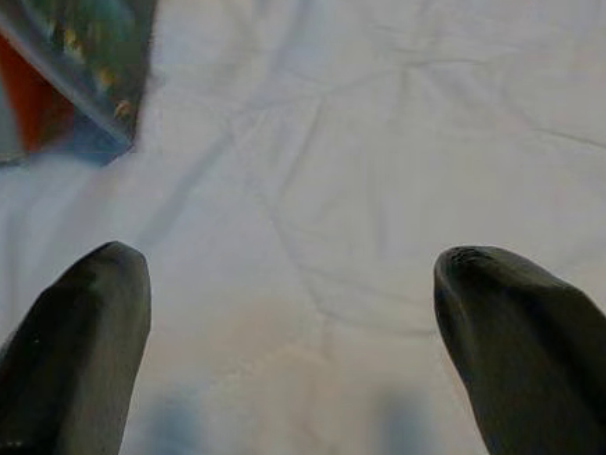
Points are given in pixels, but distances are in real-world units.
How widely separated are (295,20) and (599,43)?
0.138 metres

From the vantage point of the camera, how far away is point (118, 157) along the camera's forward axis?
0.202m

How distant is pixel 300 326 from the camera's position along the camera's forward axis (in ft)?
0.576

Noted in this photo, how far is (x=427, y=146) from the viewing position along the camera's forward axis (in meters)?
0.218

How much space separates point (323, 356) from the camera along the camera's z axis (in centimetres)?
17.2

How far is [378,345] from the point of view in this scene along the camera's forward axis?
174 millimetres

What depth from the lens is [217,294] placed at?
0.583 ft

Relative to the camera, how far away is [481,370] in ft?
0.299

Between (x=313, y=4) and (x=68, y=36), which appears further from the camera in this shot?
(x=313, y=4)

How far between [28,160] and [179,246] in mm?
71

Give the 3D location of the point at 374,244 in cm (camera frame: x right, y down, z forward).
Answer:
(2.4, 0.6, 19.2)

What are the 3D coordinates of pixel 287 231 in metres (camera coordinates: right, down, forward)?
(-0.006, 0.001, 0.192)

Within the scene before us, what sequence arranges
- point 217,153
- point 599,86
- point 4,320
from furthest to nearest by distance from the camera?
point 599,86
point 217,153
point 4,320

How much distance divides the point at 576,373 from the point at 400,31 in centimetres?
21.7

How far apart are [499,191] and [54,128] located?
0.170 metres

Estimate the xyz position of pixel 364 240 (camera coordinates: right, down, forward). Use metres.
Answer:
(0.020, 0.004, 0.193)

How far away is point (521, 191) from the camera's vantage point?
210mm

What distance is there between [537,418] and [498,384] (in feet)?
0.034

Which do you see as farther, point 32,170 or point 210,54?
point 210,54

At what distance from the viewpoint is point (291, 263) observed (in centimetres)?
18.5

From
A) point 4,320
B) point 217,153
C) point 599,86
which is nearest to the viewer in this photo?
point 4,320

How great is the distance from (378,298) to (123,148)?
0.353ft

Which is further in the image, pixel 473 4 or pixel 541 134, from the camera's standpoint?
pixel 473 4
